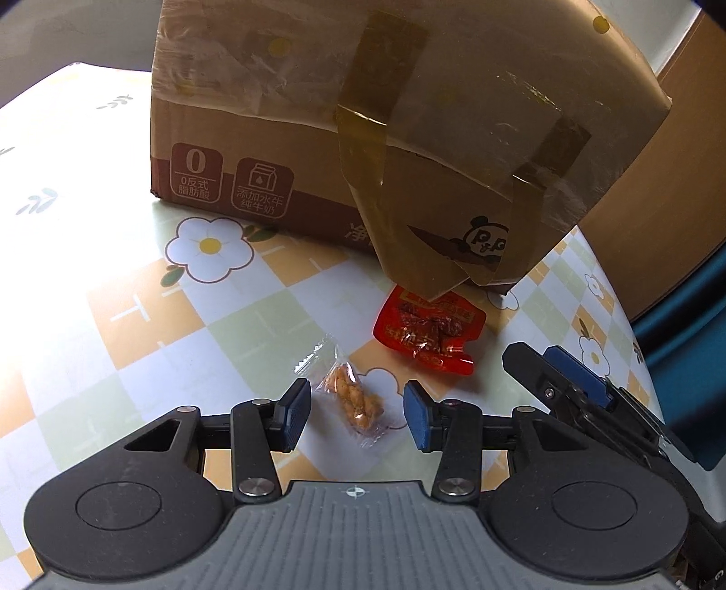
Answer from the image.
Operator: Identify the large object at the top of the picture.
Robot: It is a brown cardboard box with tape on it.
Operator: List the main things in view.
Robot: Cardboard box, clear packet, red packet, floral tablecloth, black gripper
Operator: Camera-to-surface at column 463, row 316 range? Answer in a sentence.
Robot: The camera is separated from the surface at column 463, row 316 by 8.7 inches.
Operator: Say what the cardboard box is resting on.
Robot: On the floral tablecloth
Operator: The surface at column 653, row 364 farther than the surface at column 125, row 248 by? Answer in a sentence.
Robot: From the viewpoint, the surface at column 653, row 364 is farther than the surface at column 125, row 248 by approximately 11.9 inches.
Operator: Which sits further from the lens, the surface at column 149, row 385 or the flowered tablecloth near column 136, row 295? Answer in a sentence.
Robot: Measured from the camera, the farther of the flowered tablecloth near column 136, row 295 and the surface at column 149, row 385 is the flowered tablecloth near column 136, row 295.
